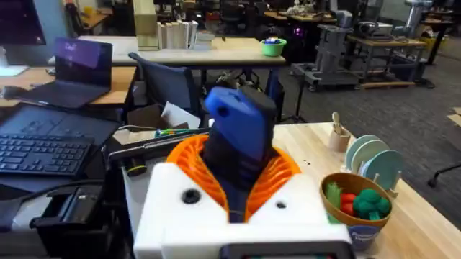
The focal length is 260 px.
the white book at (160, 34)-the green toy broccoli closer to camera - the green toy broccoli
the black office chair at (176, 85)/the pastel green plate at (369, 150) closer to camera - the pastel green plate
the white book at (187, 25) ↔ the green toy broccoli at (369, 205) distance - 213.4 centimeters
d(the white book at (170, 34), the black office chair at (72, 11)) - 130.8 centimeters
